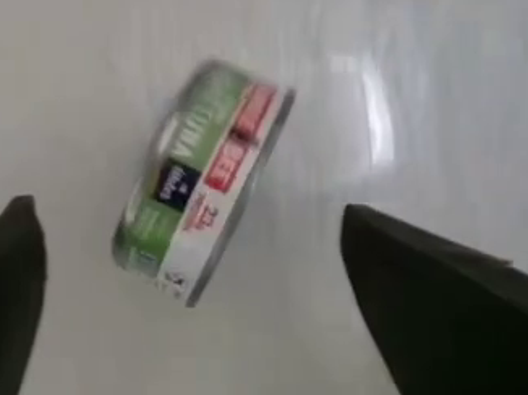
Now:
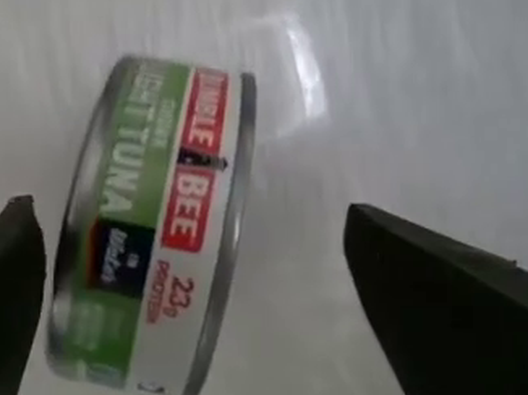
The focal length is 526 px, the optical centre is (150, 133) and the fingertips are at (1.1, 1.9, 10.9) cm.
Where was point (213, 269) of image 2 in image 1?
[232, 206]
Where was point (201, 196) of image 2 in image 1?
[236, 159]
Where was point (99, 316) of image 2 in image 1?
[153, 219]
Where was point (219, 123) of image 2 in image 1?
[261, 117]
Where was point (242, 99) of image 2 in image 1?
[282, 105]
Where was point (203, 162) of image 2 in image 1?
[243, 139]
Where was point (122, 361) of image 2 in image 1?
[160, 253]
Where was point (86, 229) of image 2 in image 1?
[159, 162]
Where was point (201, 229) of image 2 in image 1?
[231, 179]
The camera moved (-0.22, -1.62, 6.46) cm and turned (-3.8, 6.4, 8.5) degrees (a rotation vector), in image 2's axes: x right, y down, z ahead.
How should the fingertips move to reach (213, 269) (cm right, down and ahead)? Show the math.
Match in image 1: (232, 206)
Lens distortion: small
Corrected for the turn = (232, 206) rotated by (3.8, -6.4, -8.5) degrees = (180, 162)
Disparity in y = 162 - 269 = -107 px
Pixels from centre = 162 - 133 = 29 px
Depth = (focal length · move down - pixels from centre · move ahead) / disparity = (526 · (-1.62) - 29 · 6.46) / (-107) = (-852.12 - 187.34) / (-107) = -1039.46 / (-107) = 9.7 cm
Right of the camera = (x - centre x) · depth / focal length = (213 - 150) · 9.7 / 526 = 1.2 cm
Down from the camera = (y - centre y) · depth / focal length = (269 - 133) · 9.7 / 526 = 2.5 cm
Offset = (right, down, depth) - fingertips = (1.2, 2.5, 9.7) - (1.1, 1.9, 10.9) = (0.1, 0.6, -1.2) cm
Between the fingers? yes
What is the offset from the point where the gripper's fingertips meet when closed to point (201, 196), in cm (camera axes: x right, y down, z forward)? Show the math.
Match in image 1: (236, 159)
Lens distortion: small
Corrected for the turn = (236, 159) rotated by (3.8, -6.4, -8.5) degrees = (177, 116)
Disparity in y = 116 - 196 = -80 px
Pixels from centre = 116 - 133 = -17 px
Depth = (focal length · move down - pixels from centre · move ahead) / disparity = (526 · (-1.62) - (-17) · 6.46) / (-80) = (-852.12 - (-109.82)) / (-80) = -742.3 / (-80) = 9.3 cm
Right of the camera = (x - centre x) · depth / focal length = (201 - 150) · 9.3 / 526 = 0.9 cm
Down from the camera = (y - centre y) · depth / focal length = (196 - 133) · 9.3 / 526 = 1.1 cm
Offset = (right, down, depth) - fingertips = (0.9, 1.1, 9.3) - (1.1, 1.9, 10.9) = (-0.2, -0.8, -1.6) cm
Between the fingers? maybe
